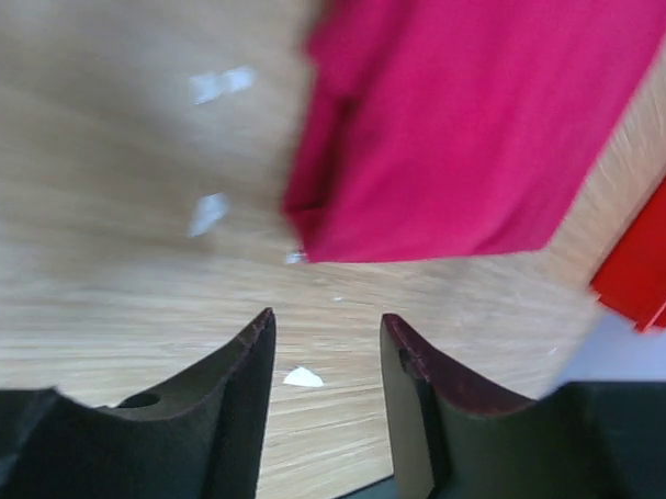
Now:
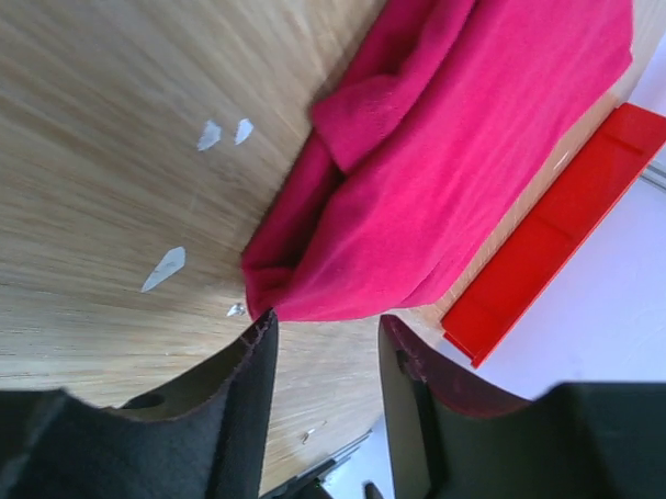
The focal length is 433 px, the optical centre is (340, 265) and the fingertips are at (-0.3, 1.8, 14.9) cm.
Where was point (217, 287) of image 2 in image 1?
[267, 235]
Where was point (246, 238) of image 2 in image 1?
[281, 184]
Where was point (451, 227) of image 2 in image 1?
[515, 150]
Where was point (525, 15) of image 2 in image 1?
out of view
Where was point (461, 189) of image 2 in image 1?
[514, 104]
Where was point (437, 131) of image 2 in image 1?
[440, 36]
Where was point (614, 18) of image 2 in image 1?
out of view
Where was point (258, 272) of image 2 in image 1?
[297, 215]
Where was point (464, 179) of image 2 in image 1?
[516, 93]
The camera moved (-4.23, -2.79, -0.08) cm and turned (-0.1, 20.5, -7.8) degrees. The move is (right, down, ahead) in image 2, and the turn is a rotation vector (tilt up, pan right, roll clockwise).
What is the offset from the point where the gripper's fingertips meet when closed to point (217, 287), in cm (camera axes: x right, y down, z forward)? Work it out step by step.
In image 1: (267, 235)
Lens distortion: small
Corrected for the turn = (267, 235) rotated by (0.1, -20.5, 7.8) degrees = (96, 208)
Shift in x = 96 − 217 = -121 px
Pixels from centre = 96 − 340 = -244 px
Depth = (focal length × move right − pixels from centre × move ahead) / shift = (433 × (-4.23) − (-244) × (-0.08)) / (-121) = (-1831.59 − 19.52) / (-121) = -1851.11 / (-121) = 15.3 cm
Right of the camera = (x − centre x) × depth / focal length = (217 − 340) × 15.3 / 433 = -4.3 cm
Down from the camera = (y − centre y) × depth / focal length = (287 − 265) × 15.3 / 433 = 0.8 cm
From the fingertips = (right, down, depth) − fingertips = (-4.3, 0.8, 15.3) − (-0.3, 1.8, 14.9) = (-4.0, -1.0, 0.4) cm
Would the fingertips close on that exact spot? maybe
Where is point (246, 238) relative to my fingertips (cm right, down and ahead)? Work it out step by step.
In image 1: (281, 184)
Lens distortion: small
Corrected for the turn = (281, 184) rotated by (0.1, -20.5, 7.8) degrees = (122, 154)
Shift in x = 122 − 246 = -124 px
Pixels from centre = 122 − 340 = -218 px
Depth = (focal length × move right − pixels from centre × move ahead) / shift = (433 × (-4.23) − (-218) × (-0.08)) / (-124) = (-1831.59 − 17.44) / (-124) = -1849.03 / (-124) = 14.9 cm
Right of the camera = (x − centre x) × depth / focal length = (246 − 340) × 14.9 / 433 = -3.2 cm
Down from the camera = (y − centre y) × depth / focal length = (238 − 265) × 14.9 / 433 = -0.9 cm
From the fingertips = (right, down, depth) − fingertips = (-3.2, -0.9, 14.9) − (-0.3, 1.8, 14.9) = (-2.9, -2.7, 0.0) cm
Would the fingertips close on that exact spot? no
